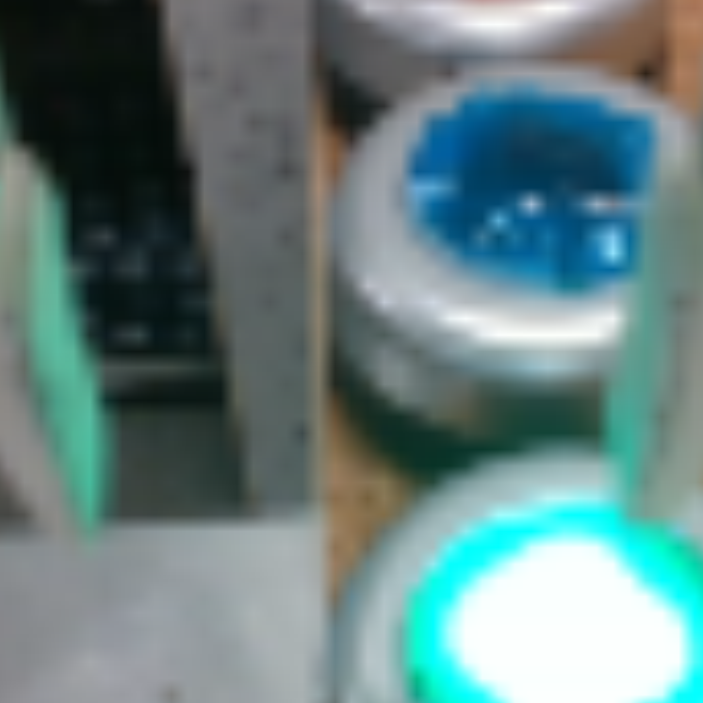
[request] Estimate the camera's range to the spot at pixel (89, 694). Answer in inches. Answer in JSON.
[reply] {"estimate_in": 30}
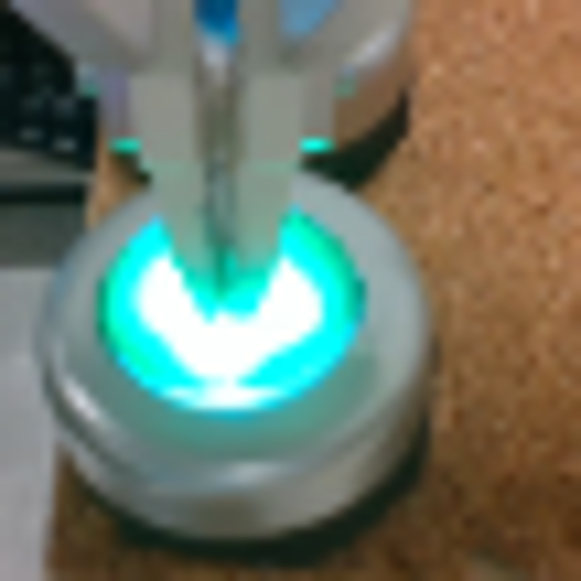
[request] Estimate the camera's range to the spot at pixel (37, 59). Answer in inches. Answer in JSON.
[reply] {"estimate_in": 71}
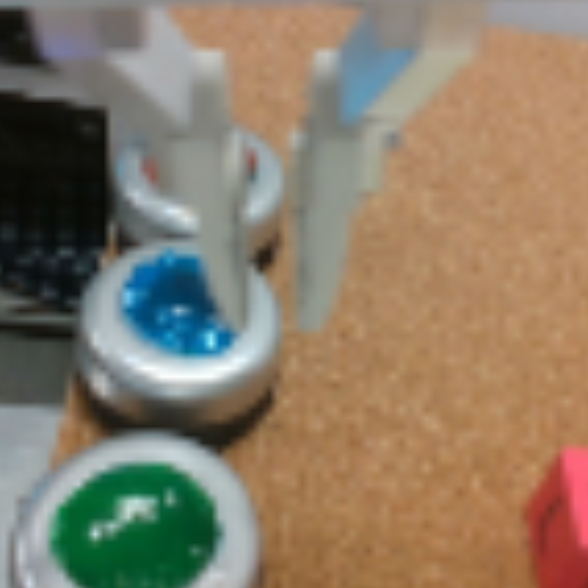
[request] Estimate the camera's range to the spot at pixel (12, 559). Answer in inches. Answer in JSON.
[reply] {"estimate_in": 9}
